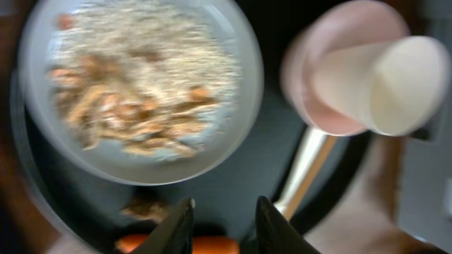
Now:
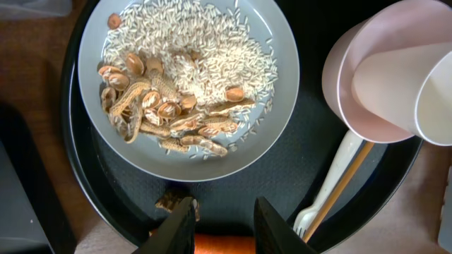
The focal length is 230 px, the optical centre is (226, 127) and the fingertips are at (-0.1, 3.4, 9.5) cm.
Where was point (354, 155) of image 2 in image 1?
[317, 149]
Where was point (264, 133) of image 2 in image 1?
[231, 132]
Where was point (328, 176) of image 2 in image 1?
[292, 171]
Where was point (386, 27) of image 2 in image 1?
[338, 26]
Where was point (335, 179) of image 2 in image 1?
[301, 173]
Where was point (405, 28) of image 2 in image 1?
[354, 28]
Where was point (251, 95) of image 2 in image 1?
[216, 95]
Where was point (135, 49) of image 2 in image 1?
[91, 50]
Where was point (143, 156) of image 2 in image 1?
[106, 161]
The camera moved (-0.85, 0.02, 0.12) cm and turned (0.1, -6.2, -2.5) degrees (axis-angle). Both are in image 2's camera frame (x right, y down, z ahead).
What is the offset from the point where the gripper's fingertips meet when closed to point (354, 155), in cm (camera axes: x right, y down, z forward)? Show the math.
In image 1: (317, 149)
Lens distortion: small
With the camera's turn undone = (317, 149) rotated by (-0.1, 6.2, 2.5) degrees = (346, 155)
Disparity in x = 346 - 354 = -8 px, too small to triangulate
Depth ~ 25.9 cm
Right of the camera = (x - centre x) * depth / focal length = (354 - 226) * 25.9 / 230 = 14.4 cm
Down from the camera = (y - centre y) * depth / focal length = (155 - 127) * 25.9 / 230 = 3.2 cm
Offset = (right, down, depth) - fingertips = (14.4, 3.2, 25.9) - (-0.1, 3.4, 9.5) = (14.5, -0.2, 16.4) cm
Between the fingers? no
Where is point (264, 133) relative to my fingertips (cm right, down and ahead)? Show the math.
In image 1: (231, 132)
Lens distortion: small
With the camera's turn undone = (231, 132) rotated by (-0.1, 6.2, 2.5) degrees = (256, 133)
Disparity in x = 256 - 264 = -8 px, too small to triangulate
Depth ~ 23.2 cm
Right of the camera = (x - centre x) * depth / focal length = (264 - 226) * 23.2 / 230 = 3.8 cm
Down from the camera = (y - centre y) * depth / focal length = (133 - 127) * 23.2 / 230 = 0.6 cm
Offset = (right, down, depth) - fingertips = (3.8, 0.6, 23.2) - (-0.1, 3.4, 9.5) = (3.9, -2.8, 13.7) cm
Between the fingers? no
